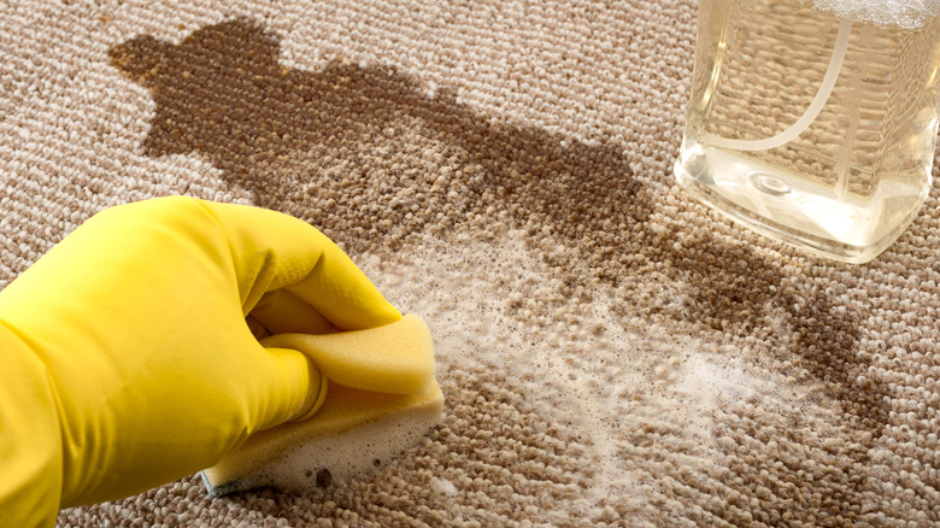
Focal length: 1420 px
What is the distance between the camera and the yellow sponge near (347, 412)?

About 51.0 centimetres from the camera.

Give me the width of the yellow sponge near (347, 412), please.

Approximately 5.7 centimetres.

